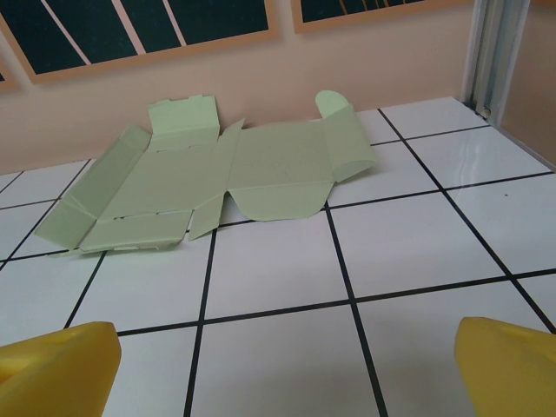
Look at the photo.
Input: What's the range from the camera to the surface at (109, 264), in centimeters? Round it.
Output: 29
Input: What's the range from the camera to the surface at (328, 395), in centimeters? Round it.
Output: 18
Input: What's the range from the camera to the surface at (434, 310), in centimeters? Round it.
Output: 20
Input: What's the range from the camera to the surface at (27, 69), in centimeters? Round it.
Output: 44
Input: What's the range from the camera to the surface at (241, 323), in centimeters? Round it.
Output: 22
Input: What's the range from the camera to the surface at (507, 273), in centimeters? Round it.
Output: 22
